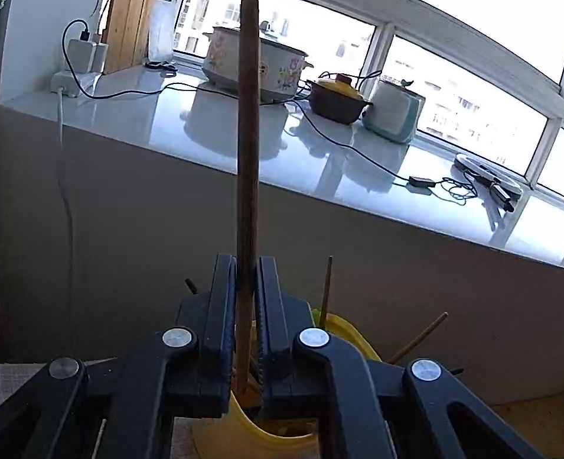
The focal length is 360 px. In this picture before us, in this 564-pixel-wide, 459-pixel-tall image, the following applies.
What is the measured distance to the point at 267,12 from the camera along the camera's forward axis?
97.4 centimetres

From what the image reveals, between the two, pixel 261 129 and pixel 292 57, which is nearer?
pixel 261 129

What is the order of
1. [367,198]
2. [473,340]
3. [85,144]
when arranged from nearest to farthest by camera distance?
[85,144], [367,198], [473,340]

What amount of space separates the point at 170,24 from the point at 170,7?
0.054 meters

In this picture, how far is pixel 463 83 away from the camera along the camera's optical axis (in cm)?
112.3

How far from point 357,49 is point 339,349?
3.830 ft

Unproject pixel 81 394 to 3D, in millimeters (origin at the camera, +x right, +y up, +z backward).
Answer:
(-41, -37, -63)

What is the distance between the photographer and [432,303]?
1.747 ft

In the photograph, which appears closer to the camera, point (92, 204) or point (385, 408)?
point (385, 408)

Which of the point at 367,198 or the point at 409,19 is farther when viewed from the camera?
the point at 409,19

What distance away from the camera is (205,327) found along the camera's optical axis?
85 millimetres

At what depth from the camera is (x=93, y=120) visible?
1.335 ft

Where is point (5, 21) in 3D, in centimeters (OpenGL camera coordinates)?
(-33.2, 24.0, -28.8)

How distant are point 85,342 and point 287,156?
18.09 inches

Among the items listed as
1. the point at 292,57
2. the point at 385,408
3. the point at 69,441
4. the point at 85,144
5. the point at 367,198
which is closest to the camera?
the point at 69,441

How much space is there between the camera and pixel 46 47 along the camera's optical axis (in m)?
0.408

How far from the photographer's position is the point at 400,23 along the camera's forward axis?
3.201 ft

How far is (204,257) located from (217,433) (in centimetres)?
25.3

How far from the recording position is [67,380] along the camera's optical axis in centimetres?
6.3

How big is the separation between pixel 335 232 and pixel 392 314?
0.182 m

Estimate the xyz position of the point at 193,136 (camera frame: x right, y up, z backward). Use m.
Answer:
(-0.121, 0.126, -0.476)

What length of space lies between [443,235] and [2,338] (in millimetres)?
809

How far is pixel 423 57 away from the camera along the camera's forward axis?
107.0cm
